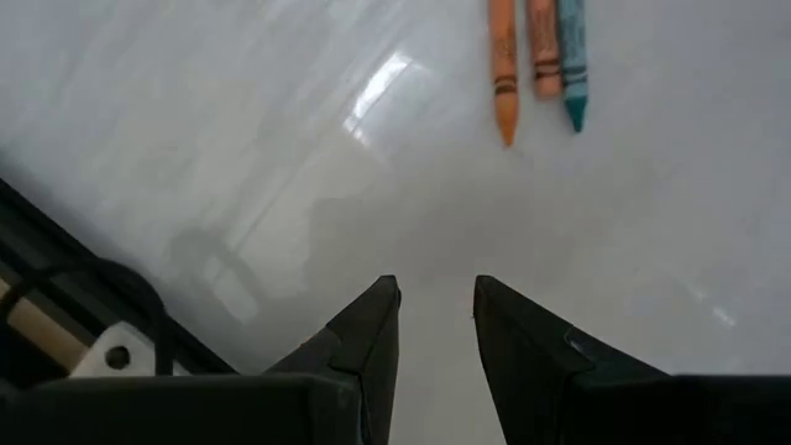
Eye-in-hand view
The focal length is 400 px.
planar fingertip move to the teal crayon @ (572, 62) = right: 2.0 inches, then up: 2.4 inches
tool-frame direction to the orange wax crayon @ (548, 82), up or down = up
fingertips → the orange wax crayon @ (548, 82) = 3.5 inches
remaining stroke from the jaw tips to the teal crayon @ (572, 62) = 2.2 inches
